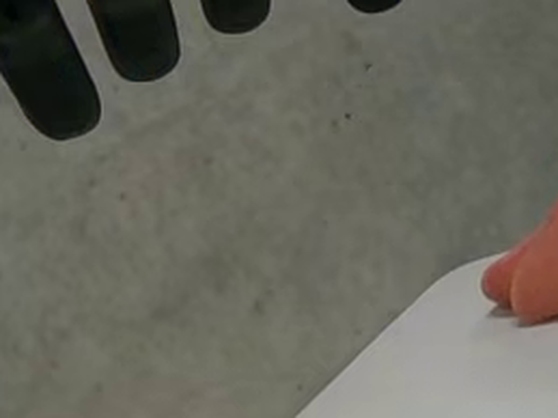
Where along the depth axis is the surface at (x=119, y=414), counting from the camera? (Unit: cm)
~72.6 centimetres
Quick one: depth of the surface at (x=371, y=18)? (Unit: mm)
~1012 millimetres
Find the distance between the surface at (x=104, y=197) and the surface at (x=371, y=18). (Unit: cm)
~41.0 centimetres
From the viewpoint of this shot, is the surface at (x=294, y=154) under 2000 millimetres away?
yes
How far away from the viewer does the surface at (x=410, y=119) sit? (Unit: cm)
~100.8 centimetres
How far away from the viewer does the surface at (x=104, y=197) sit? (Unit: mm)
~775 millimetres
